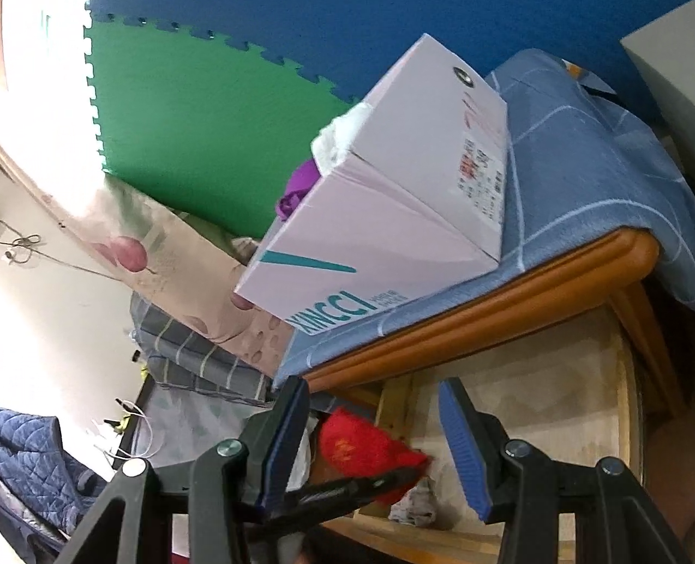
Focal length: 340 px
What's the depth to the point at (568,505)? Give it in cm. Approximately 5.6 centimetres.
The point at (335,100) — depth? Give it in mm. Approximately 552 millimetres.
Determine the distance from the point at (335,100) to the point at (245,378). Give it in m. Approximately 0.905 metres.
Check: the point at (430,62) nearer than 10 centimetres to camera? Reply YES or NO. NO.
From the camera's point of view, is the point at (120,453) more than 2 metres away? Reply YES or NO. NO.
